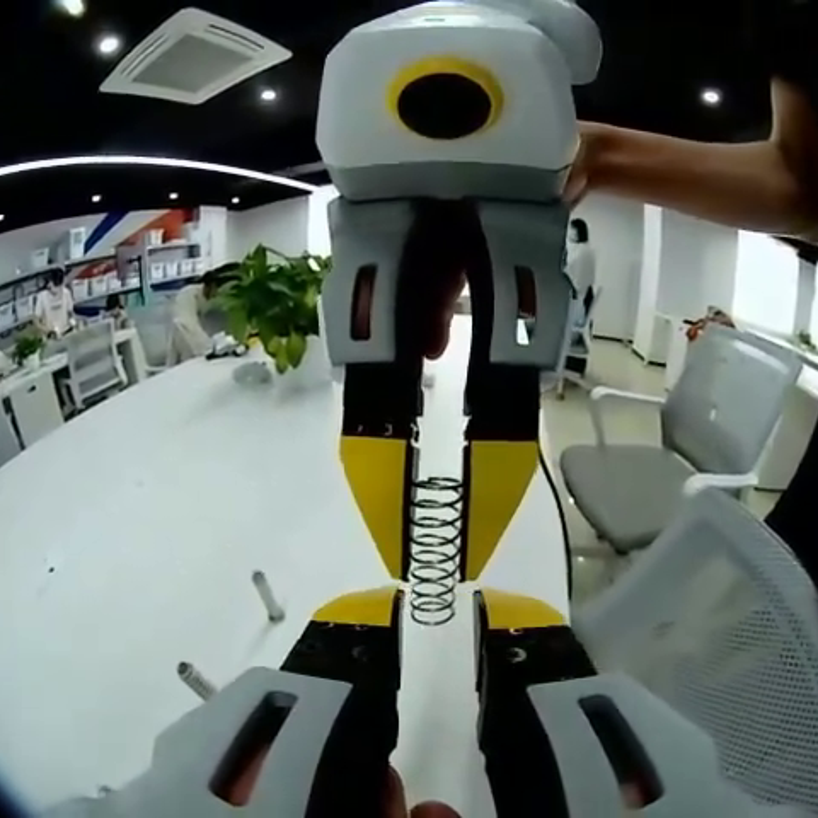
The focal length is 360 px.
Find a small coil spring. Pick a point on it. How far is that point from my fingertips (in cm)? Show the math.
Where the fingertips would meet: pixel (454, 594), depth ≈ 11.6 cm
Small coil spring: pixel (437, 506), depth ≈ 11.0 cm
Ahead = object depth − fingertip depth = 11.0 − 11.6 = -0.6 cm
Right of the fingertips ≈ -0.6 cm
Down from the fingertips ≈ -3.3 cm
Straight-line distance = √(ahead² + right² + down²) = √((-0.6)² + (-0.6)² + (-3.3)²) = 3.4 cm
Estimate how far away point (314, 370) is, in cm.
76.4
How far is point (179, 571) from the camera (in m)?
0.286
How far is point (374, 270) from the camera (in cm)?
10.7
